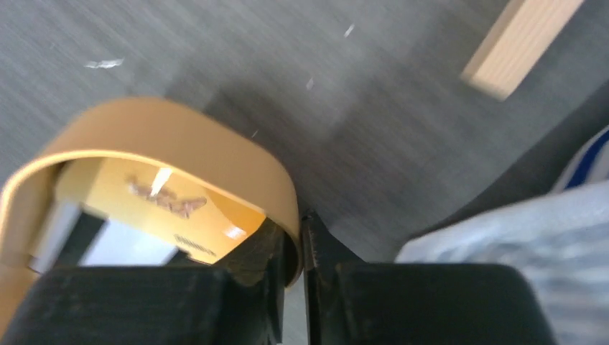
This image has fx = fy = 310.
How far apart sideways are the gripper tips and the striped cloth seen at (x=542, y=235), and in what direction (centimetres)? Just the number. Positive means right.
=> 8.6
